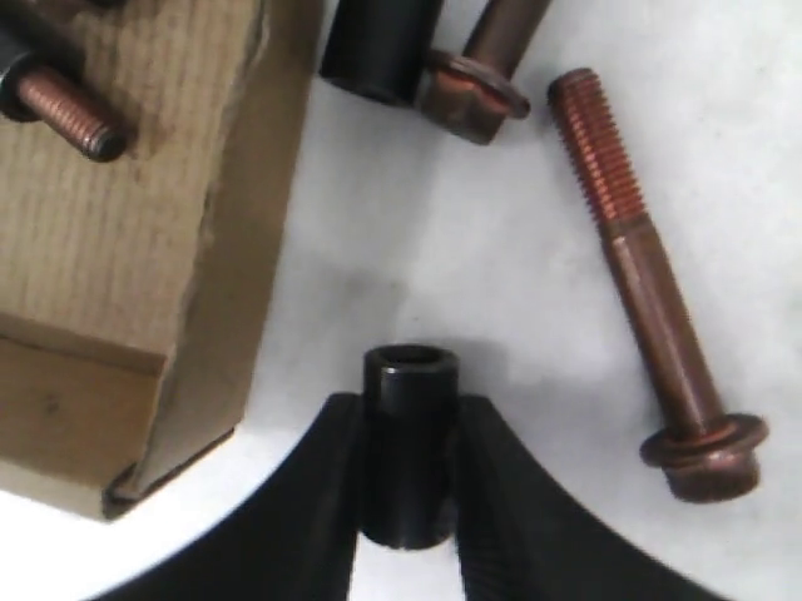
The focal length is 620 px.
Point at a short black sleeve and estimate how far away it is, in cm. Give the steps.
Location: (407, 481)
Edge pixels: (405, 548), (412, 345)
Apparent size = √((412 - 405)² + (548 - 345)²) = 203 px
True size ≈ 3.6 cm
Depth = focal length × true size / apparent size = 620 × 3.6 / 203 = 11.0 cm
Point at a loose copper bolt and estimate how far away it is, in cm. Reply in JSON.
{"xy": [652, 302], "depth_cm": 10.8}
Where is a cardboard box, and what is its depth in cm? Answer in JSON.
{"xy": [139, 239], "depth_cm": 13.7}
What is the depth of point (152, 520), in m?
0.146
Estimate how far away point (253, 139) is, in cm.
10.9
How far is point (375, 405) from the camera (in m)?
0.108
